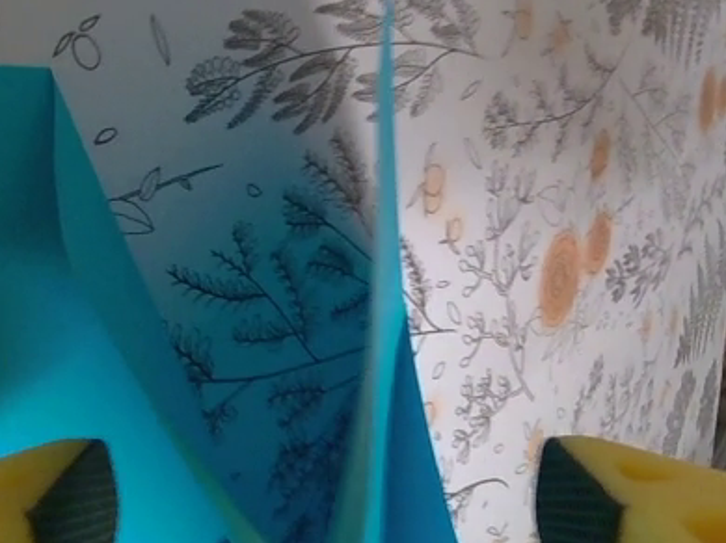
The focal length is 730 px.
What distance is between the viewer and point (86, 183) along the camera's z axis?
11.2cm

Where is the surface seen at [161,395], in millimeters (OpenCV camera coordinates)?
(-36, 22, 130)

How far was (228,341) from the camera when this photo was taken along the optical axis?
5.71 inches

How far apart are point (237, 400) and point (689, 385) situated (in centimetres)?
43.8

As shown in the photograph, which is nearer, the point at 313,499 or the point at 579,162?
the point at 313,499

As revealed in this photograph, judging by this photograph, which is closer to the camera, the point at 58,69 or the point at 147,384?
the point at 58,69

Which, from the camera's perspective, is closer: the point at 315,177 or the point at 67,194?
the point at 67,194

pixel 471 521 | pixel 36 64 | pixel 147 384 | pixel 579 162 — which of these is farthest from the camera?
pixel 579 162

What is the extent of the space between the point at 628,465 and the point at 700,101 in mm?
388

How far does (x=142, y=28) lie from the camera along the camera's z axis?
0.114m

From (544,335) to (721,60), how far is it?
0.266m

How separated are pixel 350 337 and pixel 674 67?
0.272 metres

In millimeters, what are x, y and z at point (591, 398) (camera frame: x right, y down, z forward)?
(103, 57, 342)

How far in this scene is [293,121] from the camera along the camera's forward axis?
0.148 m

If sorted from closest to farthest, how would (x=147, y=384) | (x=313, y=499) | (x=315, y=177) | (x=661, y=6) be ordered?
1. (x=147, y=384)
2. (x=315, y=177)
3. (x=313, y=499)
4. (x=661, y=6)

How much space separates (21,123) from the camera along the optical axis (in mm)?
101

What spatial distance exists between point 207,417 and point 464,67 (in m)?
0.118

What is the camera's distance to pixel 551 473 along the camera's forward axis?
0.303ft

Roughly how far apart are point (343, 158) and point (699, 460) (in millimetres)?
523

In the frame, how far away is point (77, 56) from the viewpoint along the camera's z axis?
10.6 centimetres

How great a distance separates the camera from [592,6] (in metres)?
0.268

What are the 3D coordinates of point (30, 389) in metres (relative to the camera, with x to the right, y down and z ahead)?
(-0.051, 0.018, 0.110)

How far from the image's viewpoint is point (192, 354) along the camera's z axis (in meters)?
0.138
